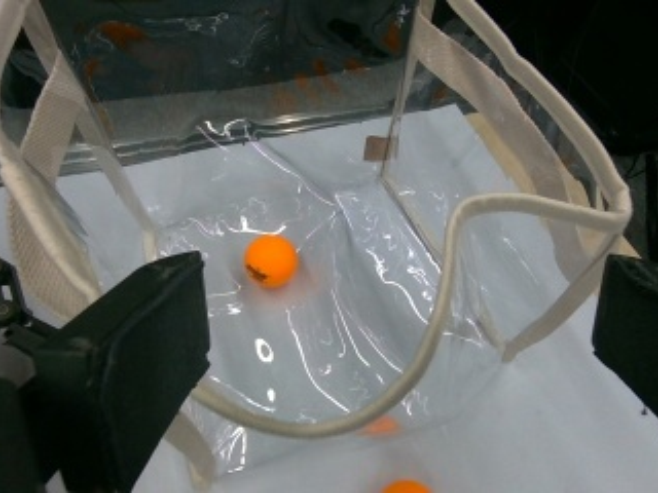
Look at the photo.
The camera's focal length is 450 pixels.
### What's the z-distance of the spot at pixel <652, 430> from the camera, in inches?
12.4 inches

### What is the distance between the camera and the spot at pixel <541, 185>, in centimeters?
23.3 centimeters

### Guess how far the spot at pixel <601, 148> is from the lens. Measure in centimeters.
17.7 centimeters

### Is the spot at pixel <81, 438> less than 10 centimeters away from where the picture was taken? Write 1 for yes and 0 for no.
1

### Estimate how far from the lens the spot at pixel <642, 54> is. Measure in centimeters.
121.0 centimeters

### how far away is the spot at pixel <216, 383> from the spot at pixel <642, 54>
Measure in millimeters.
1477 millimeters

